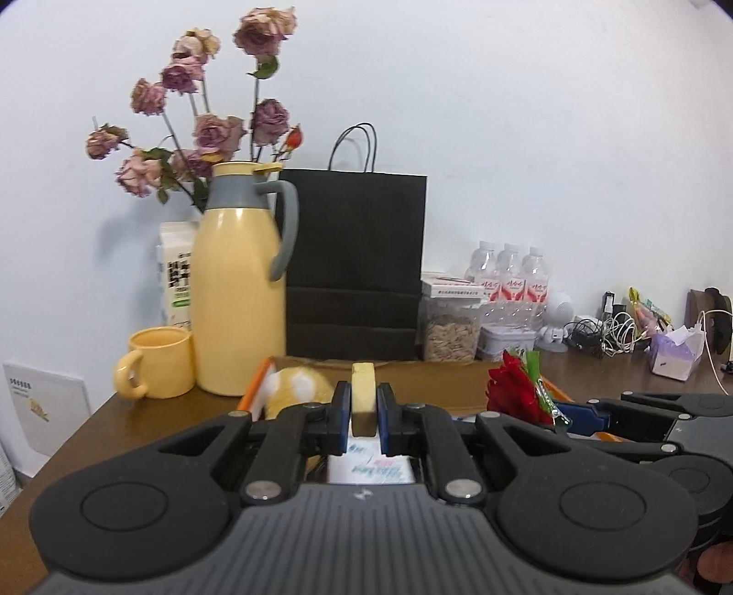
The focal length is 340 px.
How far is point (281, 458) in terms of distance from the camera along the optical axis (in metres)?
0.07

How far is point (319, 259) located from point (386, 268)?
0.375ft

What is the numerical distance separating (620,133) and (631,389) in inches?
27.51

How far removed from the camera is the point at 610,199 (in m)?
0.70

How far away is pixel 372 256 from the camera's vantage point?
568 mm

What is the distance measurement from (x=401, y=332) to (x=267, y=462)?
20.85 inches

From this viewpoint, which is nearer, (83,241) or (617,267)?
(83,241)

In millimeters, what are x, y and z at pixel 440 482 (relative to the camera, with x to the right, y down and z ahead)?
(15, 36, 61)

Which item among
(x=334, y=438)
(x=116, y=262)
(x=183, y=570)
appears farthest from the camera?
(x=116, y=262)

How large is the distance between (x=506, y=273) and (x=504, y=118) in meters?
0.35

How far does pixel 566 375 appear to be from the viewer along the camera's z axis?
1.825 ft

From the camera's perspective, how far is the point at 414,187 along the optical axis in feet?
1.77

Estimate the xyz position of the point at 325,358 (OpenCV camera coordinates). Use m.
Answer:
(-0.068, 0.092, 0.590)

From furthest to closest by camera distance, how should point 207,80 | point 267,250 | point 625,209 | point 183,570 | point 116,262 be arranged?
point 625,209
point 116,262
point 207,80
point 267,250
point 183,570

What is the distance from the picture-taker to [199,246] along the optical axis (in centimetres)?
40.3

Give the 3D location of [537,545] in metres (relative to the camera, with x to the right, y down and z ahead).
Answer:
(0.028, 0.039, 0.040)

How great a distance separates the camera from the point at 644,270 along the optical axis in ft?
2.48

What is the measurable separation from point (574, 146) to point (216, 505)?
3.048ft

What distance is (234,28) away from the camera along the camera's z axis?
529mm

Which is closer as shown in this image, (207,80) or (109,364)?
(207,80)

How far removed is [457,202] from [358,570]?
709 millimetres

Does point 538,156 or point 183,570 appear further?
point 538,156

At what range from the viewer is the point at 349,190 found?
0.55m
